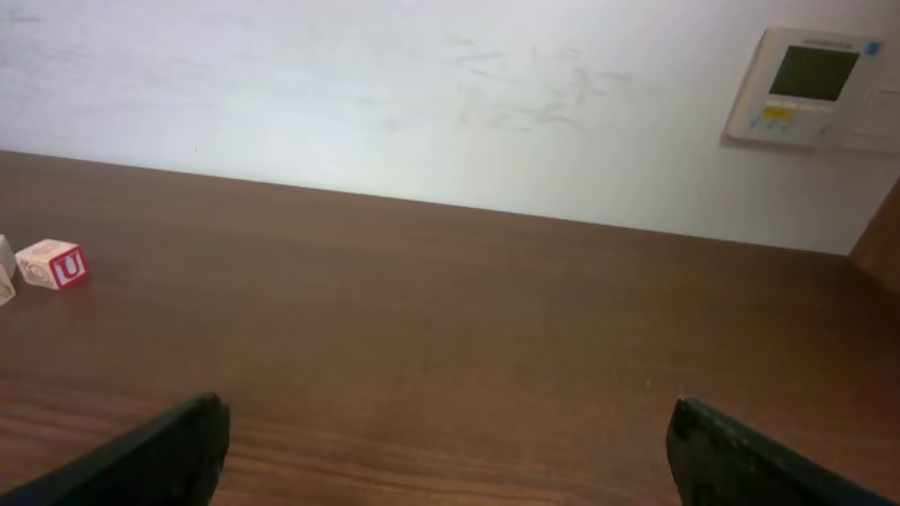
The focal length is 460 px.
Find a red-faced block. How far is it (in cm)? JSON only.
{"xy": [54, 263], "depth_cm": 37.1}
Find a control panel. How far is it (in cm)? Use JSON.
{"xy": [809, 87], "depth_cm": 52.9}
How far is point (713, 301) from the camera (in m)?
0.494
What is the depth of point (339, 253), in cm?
48.8
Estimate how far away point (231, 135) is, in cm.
60.7
